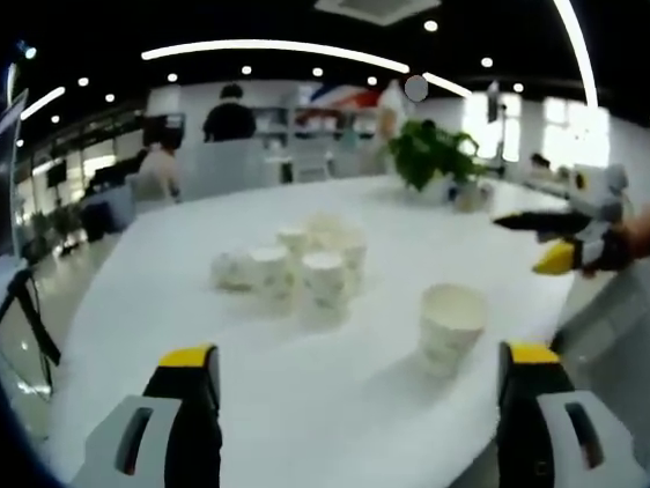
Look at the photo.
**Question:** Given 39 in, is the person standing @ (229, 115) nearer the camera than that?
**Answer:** no

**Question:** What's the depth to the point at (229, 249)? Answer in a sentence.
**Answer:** Looking through the camera, the point at (229, 249) is about 20.5 in away.

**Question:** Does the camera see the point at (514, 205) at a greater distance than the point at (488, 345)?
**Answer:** yes

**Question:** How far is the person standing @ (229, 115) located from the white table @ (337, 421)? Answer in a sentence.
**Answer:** A straight line from the person standing @ (229, 115) to the white table @ (337, 421) would be 98.4 in long.

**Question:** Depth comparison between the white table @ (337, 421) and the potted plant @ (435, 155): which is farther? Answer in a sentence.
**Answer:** Depth comparison of the white table @ (337, 421) and the potted plant @ (435, 155): the farther is the potted plant.

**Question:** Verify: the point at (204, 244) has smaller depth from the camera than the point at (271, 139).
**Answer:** yes

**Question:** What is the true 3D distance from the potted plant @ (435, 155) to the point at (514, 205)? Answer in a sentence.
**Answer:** Measured in 3D, the distance from the potted plant @ (435, 155) to the point at (514, 205) is 21.6 in.

